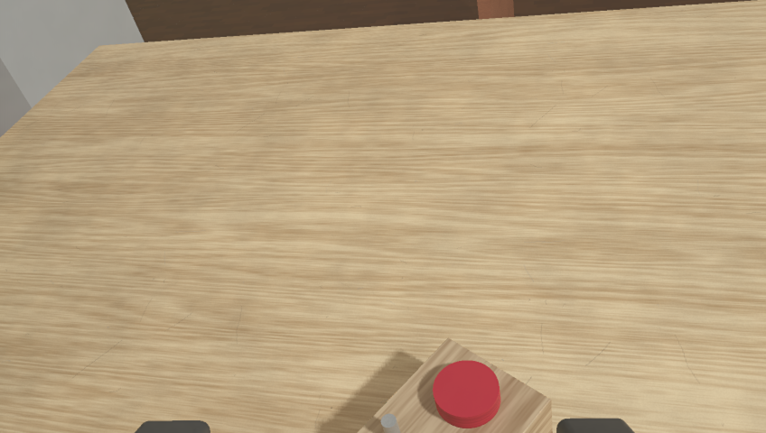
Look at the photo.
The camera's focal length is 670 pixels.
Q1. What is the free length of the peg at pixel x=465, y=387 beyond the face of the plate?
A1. Around 0.4 inches.

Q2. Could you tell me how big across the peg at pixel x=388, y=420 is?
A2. Around 0.3 inches.

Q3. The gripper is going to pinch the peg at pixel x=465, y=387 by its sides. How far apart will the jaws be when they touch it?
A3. Around 1.3 inches.

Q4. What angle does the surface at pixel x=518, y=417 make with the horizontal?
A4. Around 0 degrees.

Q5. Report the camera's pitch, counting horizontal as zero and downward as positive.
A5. Around 40 degrees.

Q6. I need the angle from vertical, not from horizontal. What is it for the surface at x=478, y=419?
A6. Around 1 degree.

